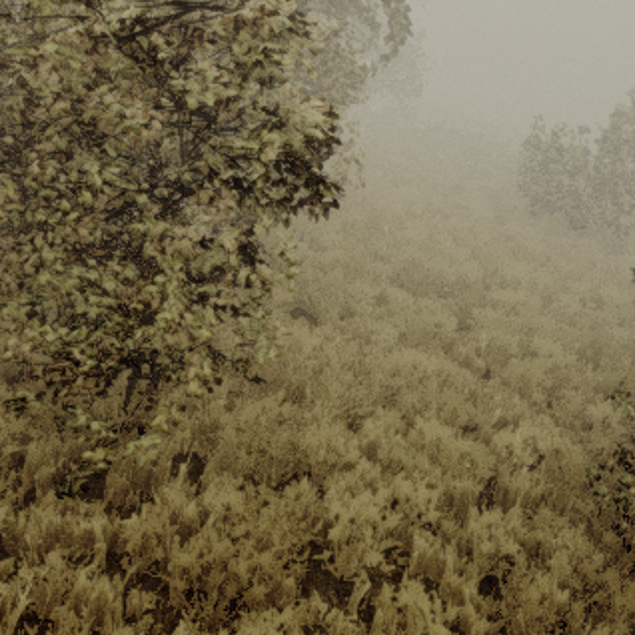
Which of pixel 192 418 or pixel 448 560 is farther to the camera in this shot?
pixel 192 418

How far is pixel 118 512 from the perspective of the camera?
17.5 ft

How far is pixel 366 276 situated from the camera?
975 centimetres

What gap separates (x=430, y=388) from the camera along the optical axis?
6.82 meters

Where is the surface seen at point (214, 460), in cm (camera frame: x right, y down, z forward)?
(-81, 116, 595)

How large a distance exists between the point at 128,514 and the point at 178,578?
1.06 m

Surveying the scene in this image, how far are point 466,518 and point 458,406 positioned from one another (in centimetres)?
110

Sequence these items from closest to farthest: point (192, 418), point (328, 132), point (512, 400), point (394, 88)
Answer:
point (328, 132) → point (192, 418) → point (512, 400) → point (394, 88)

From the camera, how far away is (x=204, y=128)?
3.78 metres

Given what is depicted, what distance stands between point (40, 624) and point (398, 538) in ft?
8.02

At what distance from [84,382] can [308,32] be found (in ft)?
8.80

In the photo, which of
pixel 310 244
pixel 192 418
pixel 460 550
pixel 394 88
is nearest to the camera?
pixel 460 550

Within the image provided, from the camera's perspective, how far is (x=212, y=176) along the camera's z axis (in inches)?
145

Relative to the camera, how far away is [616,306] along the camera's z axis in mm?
11530

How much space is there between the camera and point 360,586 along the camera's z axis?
5.02 meters

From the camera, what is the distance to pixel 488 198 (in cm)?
1989

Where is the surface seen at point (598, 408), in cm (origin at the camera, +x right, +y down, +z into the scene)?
(318, 103, 702)

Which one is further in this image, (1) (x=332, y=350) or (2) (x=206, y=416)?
(1) (x=332, y=350)

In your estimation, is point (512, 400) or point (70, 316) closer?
point (70, 316)

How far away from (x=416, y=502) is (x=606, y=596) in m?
1.58

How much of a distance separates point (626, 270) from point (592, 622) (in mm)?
10105

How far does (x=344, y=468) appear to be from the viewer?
20.0 feet

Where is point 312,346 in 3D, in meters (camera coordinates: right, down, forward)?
(-0.01, 0.29, 7.53)
